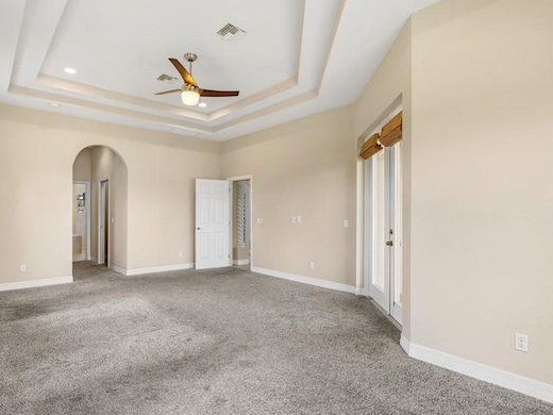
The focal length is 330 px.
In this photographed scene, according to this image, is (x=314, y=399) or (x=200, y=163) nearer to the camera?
(x=314, y=399)

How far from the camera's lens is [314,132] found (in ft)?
18.6

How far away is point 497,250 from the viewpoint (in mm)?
2382

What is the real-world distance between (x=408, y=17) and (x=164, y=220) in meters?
5.58

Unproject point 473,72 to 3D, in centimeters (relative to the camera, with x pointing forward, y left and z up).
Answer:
(253, -148, 101)

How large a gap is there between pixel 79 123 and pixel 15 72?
1.58 m

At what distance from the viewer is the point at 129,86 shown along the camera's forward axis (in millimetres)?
4970

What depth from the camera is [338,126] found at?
17.4 feet

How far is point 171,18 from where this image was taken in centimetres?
322

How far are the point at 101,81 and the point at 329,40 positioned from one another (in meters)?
3.36

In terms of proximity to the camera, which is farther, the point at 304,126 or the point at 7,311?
the point at 304,126

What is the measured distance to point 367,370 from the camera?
255cm

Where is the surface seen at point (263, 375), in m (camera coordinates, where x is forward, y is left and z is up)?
(2.47, 0.10, -1.27)

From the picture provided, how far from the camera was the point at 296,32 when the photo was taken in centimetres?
349

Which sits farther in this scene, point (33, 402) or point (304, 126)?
point (304, 126)

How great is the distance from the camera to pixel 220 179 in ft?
25.3

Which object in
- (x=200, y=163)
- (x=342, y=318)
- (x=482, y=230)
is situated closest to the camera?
(x=482, y=230)

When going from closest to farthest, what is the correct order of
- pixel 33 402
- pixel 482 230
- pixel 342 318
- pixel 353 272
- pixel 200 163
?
pixel 33 402, pixel 482 230, pixel 342 318, pixel 353 272, pixel 200 163

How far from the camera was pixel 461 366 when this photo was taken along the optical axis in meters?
2.53

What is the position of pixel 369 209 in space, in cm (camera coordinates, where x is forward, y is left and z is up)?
(482, -135, -3)

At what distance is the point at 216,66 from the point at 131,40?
1051 millimetres

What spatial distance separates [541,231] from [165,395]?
2.73 metres

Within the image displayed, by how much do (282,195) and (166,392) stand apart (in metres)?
4.32
